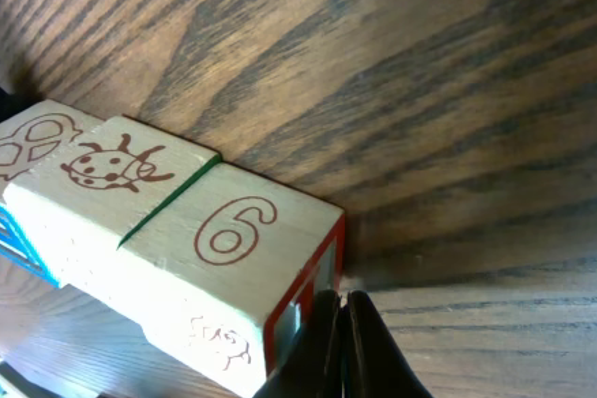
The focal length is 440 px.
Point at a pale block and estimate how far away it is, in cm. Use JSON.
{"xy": [237, 250], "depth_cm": 7.8}
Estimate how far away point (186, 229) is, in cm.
8.1
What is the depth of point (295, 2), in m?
0.07
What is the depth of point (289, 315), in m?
0.08
